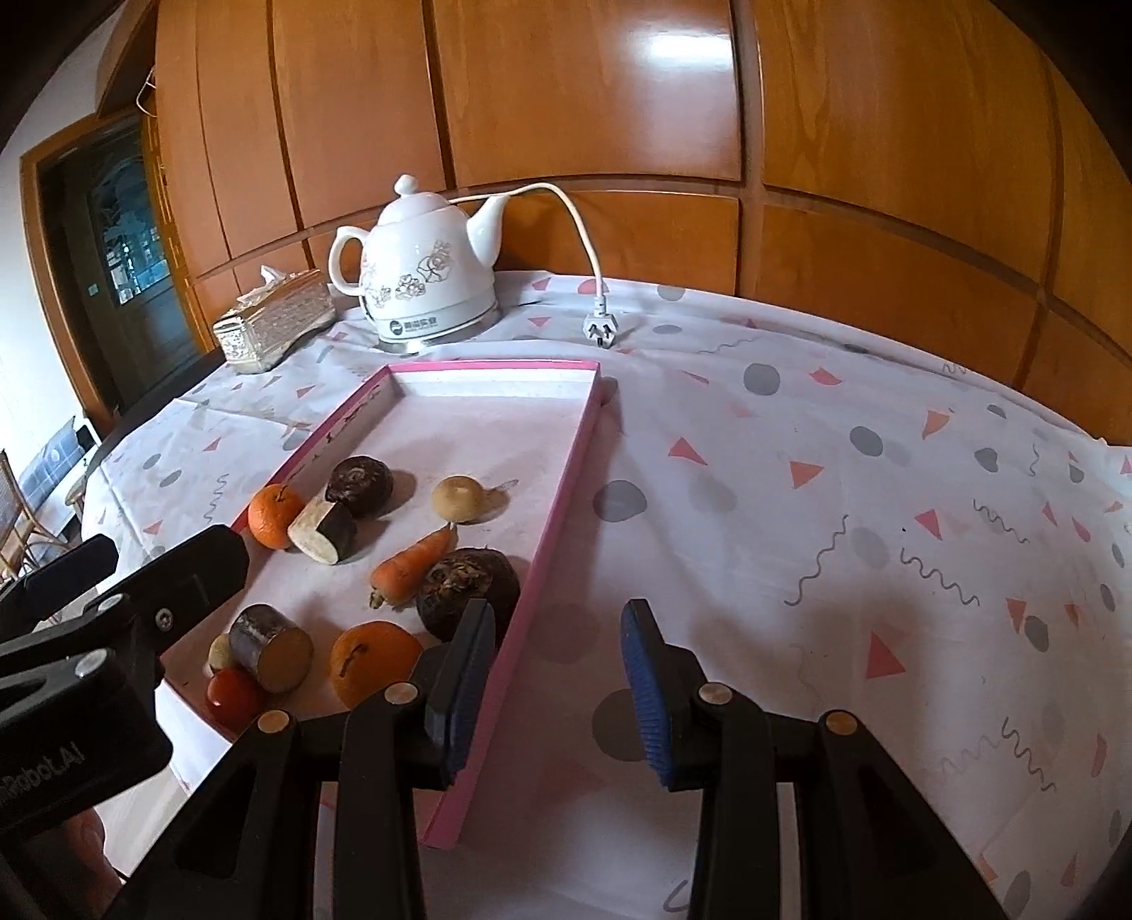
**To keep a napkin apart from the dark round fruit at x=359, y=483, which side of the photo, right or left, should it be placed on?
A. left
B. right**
B.

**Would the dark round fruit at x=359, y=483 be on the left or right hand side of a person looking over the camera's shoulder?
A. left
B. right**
A.

